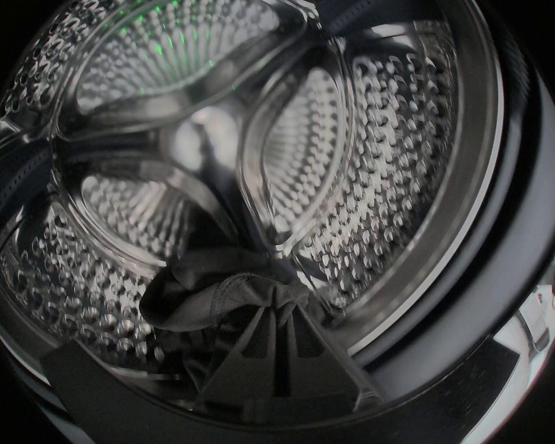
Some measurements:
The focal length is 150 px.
range to pixel (193, 191):
17.9 cm.
real distance pixel (204, 114) to pixel (219, 205):
11.7 cm.
camera-to-pixel (280, 109) distance:
17.2 cm.
pixel (276, 189) depth estimate:
24.2 cm.
measured depth of pixel (204, 114):
13.4 cm.
farther target (pixel (219, 205), pixel (395, 324)):
Pixel (219, 205).
pixel (215, 145) range from camera:
15.8 cm.
